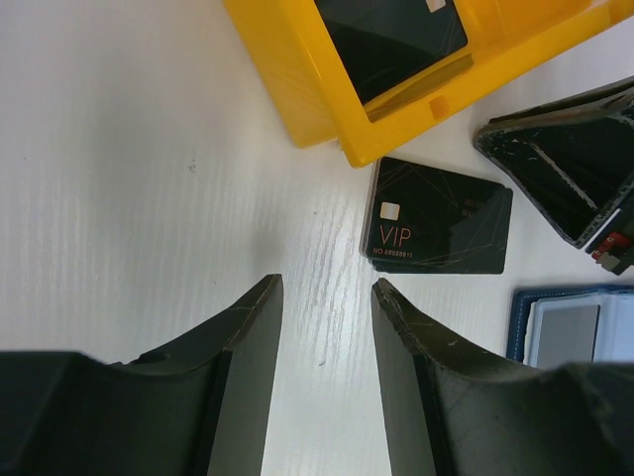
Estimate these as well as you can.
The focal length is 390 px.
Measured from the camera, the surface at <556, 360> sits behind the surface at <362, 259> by 0.045 m.
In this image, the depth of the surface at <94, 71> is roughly 0.156 m.
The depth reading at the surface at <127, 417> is 0.045 m.
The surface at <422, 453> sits 0.072 m from the camera.
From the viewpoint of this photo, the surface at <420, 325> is 0.096 m away.
